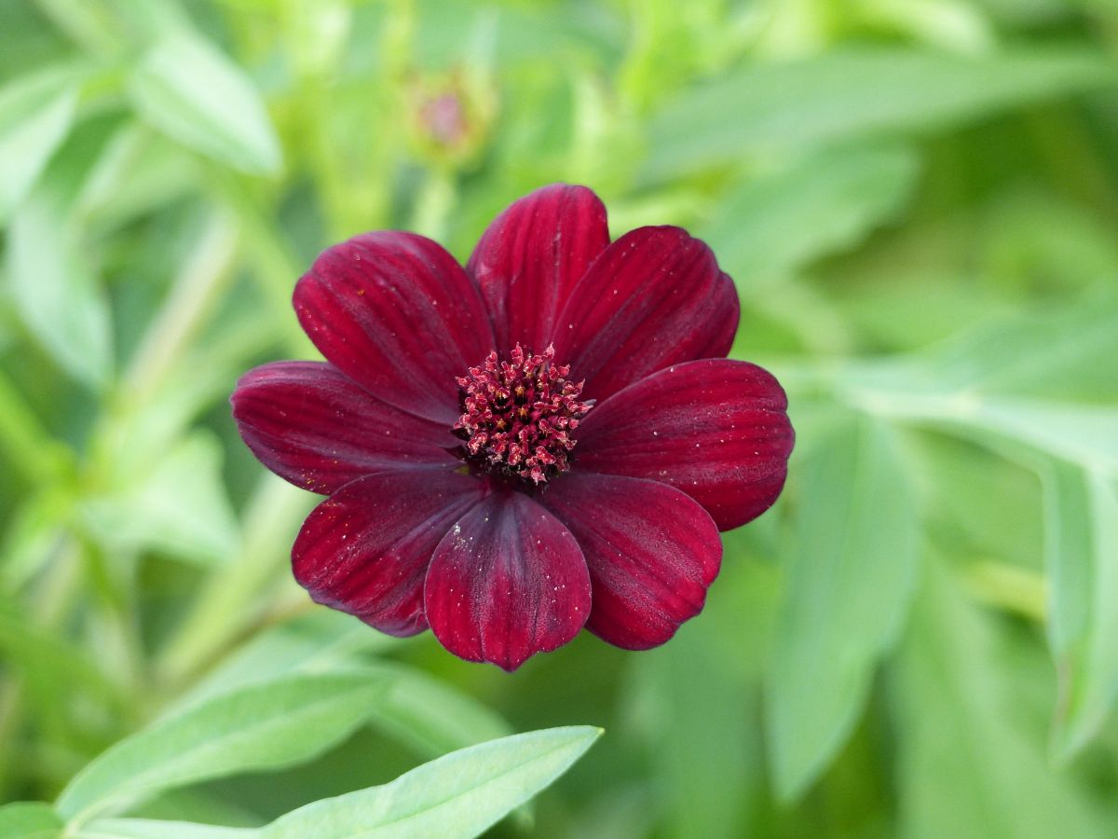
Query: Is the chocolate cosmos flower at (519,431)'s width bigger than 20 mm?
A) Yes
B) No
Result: A
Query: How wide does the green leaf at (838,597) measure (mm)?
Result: 12 mm.
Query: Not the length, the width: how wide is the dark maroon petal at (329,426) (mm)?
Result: 9 mm.
